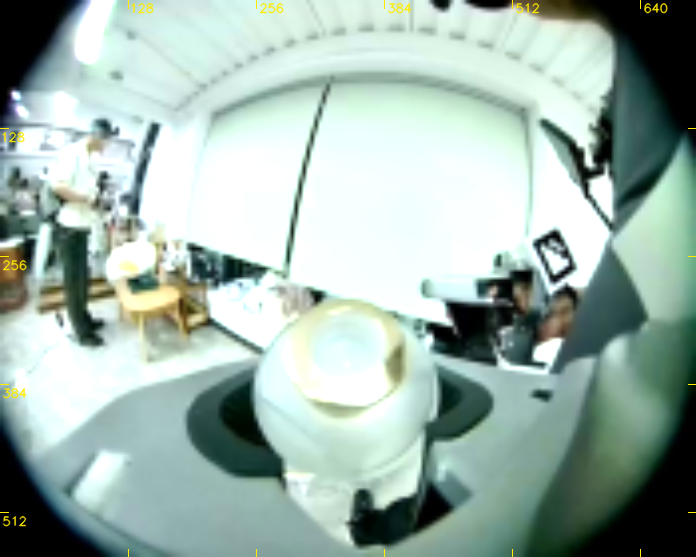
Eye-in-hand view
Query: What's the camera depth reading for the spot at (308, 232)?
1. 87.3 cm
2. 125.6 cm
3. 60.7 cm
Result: 2. 125.6 cm
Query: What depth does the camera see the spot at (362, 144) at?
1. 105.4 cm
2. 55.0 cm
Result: 1. 105.4 cm
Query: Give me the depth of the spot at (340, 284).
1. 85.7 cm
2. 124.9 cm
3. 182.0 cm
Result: 2. 124.9 cm
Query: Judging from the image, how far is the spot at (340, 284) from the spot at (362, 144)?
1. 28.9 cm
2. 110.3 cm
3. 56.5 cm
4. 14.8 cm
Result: 2. 110.3 cm
